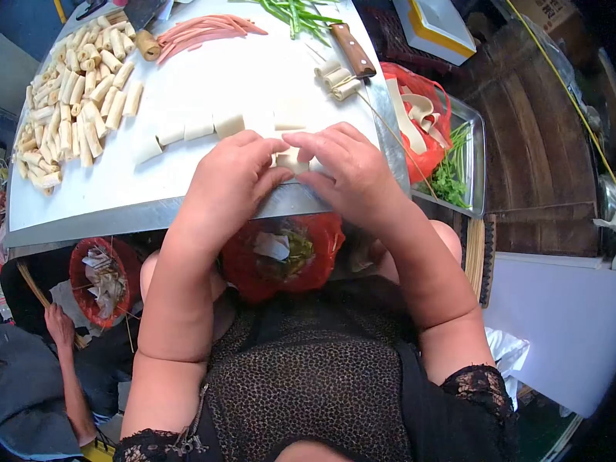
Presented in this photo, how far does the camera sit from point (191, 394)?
0.205 metres

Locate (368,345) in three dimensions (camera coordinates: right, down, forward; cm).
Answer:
(7.6, 13.9, 25.7)

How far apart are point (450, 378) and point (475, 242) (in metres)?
0.585

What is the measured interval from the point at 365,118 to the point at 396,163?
74mm

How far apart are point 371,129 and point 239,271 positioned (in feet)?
1.395

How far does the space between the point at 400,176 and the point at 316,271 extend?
0.349 m

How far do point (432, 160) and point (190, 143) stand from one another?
1.773ft

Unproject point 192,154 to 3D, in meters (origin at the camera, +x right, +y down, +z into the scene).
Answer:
(-0.143, -0.096, 0.260)

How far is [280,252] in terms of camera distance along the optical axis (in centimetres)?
56.1

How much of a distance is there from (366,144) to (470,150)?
1.923ft

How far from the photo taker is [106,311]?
46.4 centimetres

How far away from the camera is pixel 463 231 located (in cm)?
62.2

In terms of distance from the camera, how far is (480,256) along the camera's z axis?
62.0 centimetres

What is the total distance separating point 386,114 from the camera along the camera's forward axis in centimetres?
29.2

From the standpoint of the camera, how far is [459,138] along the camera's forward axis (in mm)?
558

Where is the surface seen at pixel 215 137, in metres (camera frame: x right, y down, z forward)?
(-0.112, -0.115, 0.260)

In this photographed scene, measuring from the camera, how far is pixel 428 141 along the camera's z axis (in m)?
0.512

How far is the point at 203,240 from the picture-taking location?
7.71 inches
